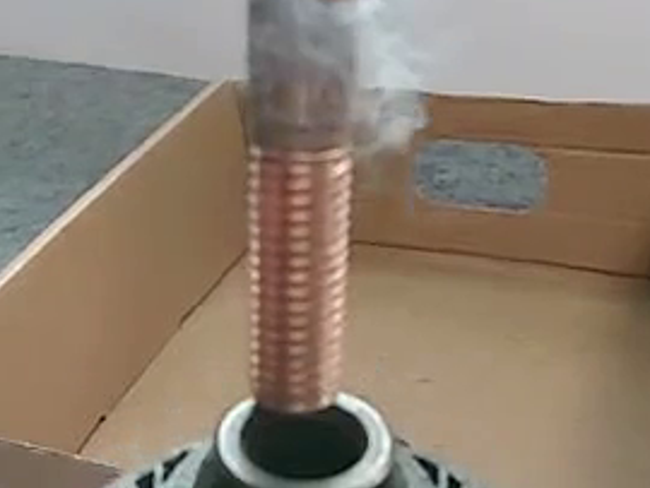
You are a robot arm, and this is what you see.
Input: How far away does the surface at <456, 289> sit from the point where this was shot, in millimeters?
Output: 392 millimeters
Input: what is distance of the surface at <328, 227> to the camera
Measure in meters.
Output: 0.099 meters
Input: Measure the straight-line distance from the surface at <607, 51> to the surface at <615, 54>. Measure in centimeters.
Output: 0.4 centimeters
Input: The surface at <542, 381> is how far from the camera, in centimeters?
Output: 34.3 centimeters
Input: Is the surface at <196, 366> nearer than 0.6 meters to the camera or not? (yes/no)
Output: yes
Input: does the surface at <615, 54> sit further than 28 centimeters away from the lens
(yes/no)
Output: yes
